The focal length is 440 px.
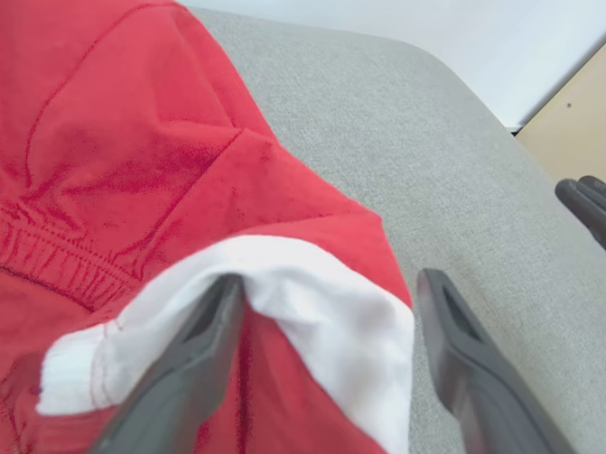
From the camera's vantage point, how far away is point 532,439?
0.204 ft

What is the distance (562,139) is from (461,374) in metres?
1.46

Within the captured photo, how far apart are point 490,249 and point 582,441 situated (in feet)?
0.47

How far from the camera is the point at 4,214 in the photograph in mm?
145

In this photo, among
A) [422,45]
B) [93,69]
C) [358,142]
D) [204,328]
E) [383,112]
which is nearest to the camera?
[204,328]

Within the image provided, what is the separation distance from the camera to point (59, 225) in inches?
6.00

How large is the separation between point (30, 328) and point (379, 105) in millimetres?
336

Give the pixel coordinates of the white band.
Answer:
(329, 322)

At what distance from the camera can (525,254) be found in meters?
0.36

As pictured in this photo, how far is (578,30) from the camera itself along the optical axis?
1.02 meters

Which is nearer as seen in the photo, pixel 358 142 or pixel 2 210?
pixel 2 210

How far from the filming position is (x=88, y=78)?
0.14m

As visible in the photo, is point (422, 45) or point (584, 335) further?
point (422, 45)

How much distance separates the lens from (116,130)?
0.14 meters

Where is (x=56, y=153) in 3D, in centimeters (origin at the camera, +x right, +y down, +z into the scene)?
(-7.8, -2.3, 14.3)

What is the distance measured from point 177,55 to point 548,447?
0.508 ft

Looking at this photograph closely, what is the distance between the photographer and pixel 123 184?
0.15m

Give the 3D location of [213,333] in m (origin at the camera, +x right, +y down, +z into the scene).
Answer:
(-0.017, 0.021, 0.087)
